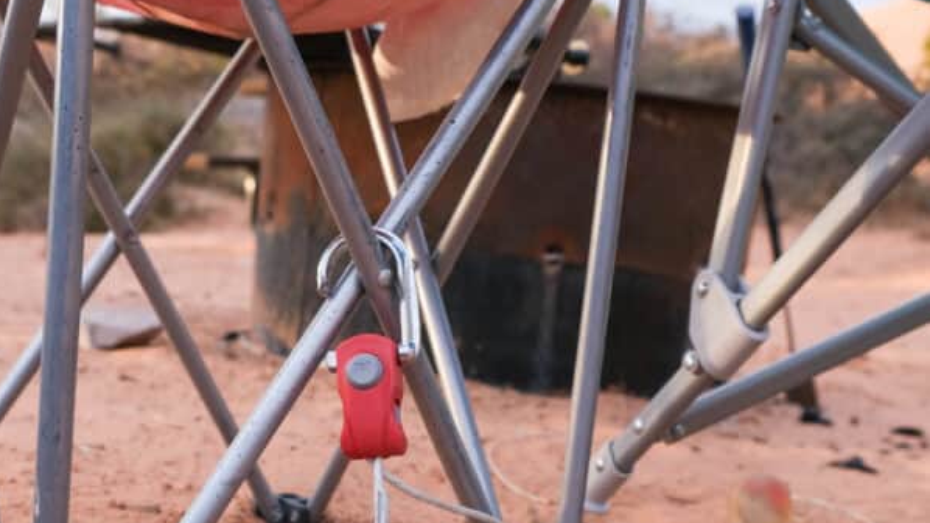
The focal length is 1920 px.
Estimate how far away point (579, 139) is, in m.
2.01
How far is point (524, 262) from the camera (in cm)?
202.1
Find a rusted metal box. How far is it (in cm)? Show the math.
Pixel: (517, 232)
Edges: (258, 218), (708, 237)
Apparent size = √((708 - 258)² + (237 - 218)²) = 450 px
Physical size ≈ 47.4 cm
Depth = focal length · physical size / apparent size = 1920 · 47.4 / 450 = 202.2 cm
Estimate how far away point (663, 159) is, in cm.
199.8
